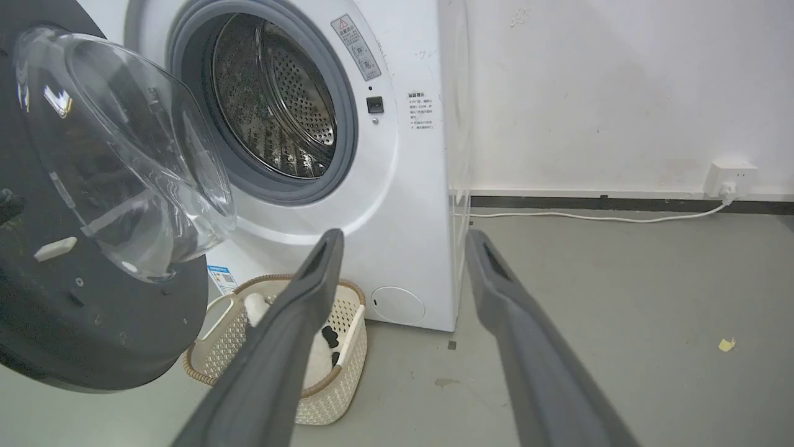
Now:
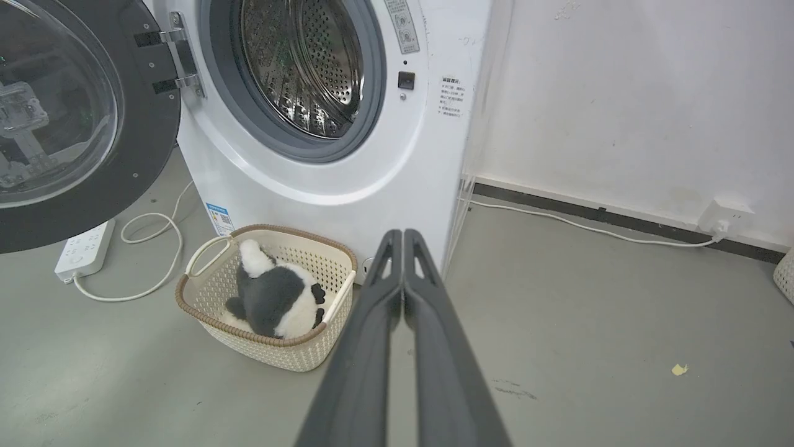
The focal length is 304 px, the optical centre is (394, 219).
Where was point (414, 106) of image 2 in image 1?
[387, 127]
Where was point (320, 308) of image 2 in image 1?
[335, 352]
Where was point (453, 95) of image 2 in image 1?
[421, 108]
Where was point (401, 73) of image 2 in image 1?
[368, 99]
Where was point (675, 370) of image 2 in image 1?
[722, 345]
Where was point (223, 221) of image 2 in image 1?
[226, 280]
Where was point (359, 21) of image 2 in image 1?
[319, 59]
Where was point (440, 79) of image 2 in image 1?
[406, 96]
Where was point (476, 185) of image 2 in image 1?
[472, 198]
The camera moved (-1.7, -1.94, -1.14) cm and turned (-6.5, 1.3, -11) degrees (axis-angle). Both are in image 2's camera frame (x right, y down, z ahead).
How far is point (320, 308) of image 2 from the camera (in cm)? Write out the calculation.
In image 1: (335, 352)
Lens distortion: small
Corrected for the turn = (335, 352) rotated by (6.5, -1.3, 11) degrees = (310, 300)
Shift in x = 310 − 320 = -10 px
Pixels from centre = 310 − 394 = -84 px
Depth = (focal length × move right − pixels from centre × move ahead) / shift = (304 × (-1.7) − (-84) × (-1.14)) / (-10) = (-516.8 − 95.76) / (-10) = -612.56 / (-10) = 61.3 cm
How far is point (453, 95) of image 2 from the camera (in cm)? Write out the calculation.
In image 1: (421, 108)
Lens distortion: small
Corrected for the turn = (421, 108) rotated by (6.5, -1.3, 11) degrees = (440, 75)
Shift in y = 75 − 95 = -20 px
Pixels from centre = 75 − 219 = -144 px
Depth = (focal length × move down − pixels from centre × move ahead) / shift = (304 × (-1.94) − (-144) × (-1.14)) / (-20) = (-589.76 − 164.16) / (-20) = -753.92 / (-20) = 37.7 cm
